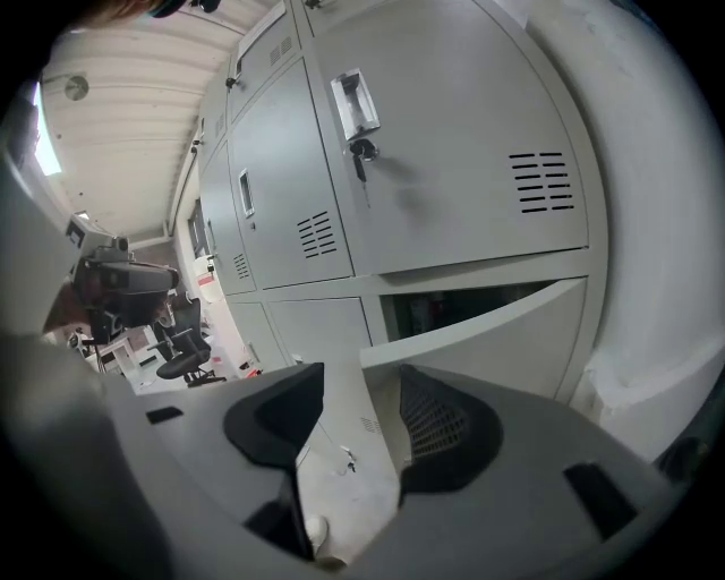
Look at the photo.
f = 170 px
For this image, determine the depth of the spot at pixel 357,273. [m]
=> approximately 0.238m
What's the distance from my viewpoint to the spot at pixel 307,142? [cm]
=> approximately 20.7cm
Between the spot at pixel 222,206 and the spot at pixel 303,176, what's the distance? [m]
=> approximately 0.335m
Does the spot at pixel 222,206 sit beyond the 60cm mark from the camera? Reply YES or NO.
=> NO
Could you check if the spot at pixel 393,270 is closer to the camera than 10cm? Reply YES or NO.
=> NO
